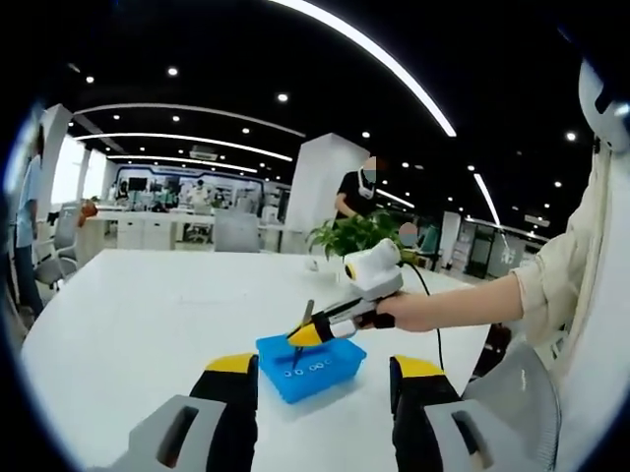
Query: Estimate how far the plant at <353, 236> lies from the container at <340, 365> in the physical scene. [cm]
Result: Straight line: 52.4 cm.
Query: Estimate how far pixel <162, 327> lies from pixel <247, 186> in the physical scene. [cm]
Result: Straight line: 505.2 cm.
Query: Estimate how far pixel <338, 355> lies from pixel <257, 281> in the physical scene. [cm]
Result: Straight line: 45.7 cm.
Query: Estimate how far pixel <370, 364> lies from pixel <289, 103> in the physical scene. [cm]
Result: Straight line: 340.2 cm.
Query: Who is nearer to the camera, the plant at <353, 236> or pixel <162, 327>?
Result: That would be pixel <162, 327>.
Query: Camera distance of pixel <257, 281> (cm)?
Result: It's 73.4 cm away.
